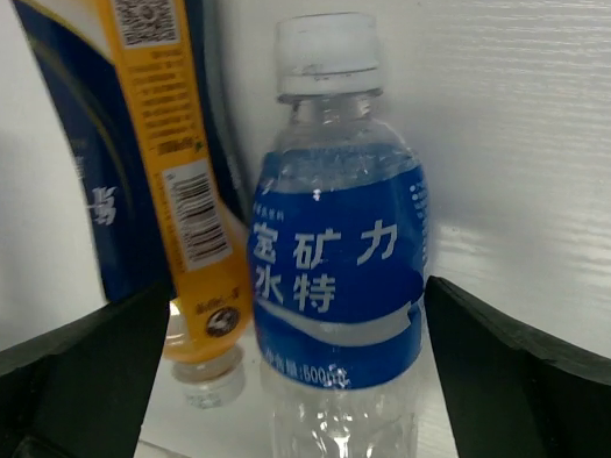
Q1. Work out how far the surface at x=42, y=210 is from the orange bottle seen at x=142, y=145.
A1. 12.5 centimeters

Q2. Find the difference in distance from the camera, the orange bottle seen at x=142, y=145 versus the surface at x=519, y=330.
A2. 5.6 centimeters

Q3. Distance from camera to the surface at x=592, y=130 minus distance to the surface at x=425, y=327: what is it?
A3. -4.6 centimeters

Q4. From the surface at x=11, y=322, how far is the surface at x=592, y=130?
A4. 32.7 centimeters

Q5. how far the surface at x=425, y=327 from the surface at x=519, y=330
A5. 10.1 centimeters

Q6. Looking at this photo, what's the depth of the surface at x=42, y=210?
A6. 24.3 centimeters

